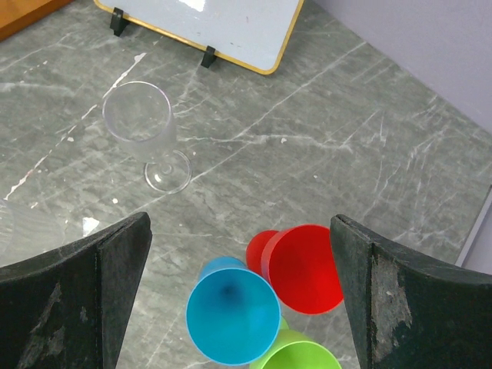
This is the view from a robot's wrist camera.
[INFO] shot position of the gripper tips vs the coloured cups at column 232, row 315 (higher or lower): higher
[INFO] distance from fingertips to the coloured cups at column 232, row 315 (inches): 9
